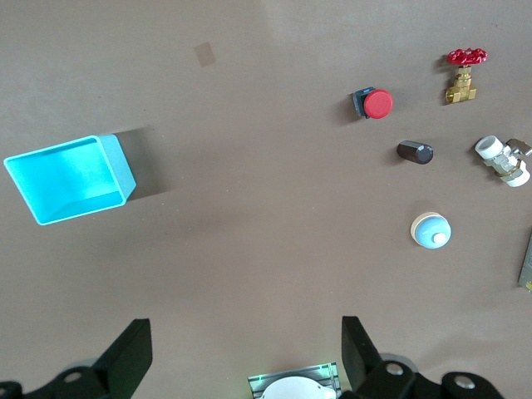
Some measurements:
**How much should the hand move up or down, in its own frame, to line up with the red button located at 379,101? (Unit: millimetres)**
175mm up

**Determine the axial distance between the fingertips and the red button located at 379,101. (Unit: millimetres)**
286mm

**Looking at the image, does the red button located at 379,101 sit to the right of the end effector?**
yes

